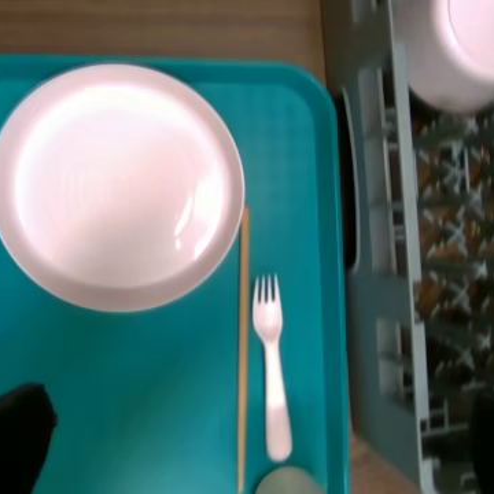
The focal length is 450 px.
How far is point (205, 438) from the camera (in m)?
0.372
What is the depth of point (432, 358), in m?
0.403
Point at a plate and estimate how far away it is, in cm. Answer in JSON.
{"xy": [118, 185], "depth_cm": 35.2}
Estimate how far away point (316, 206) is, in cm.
38.7
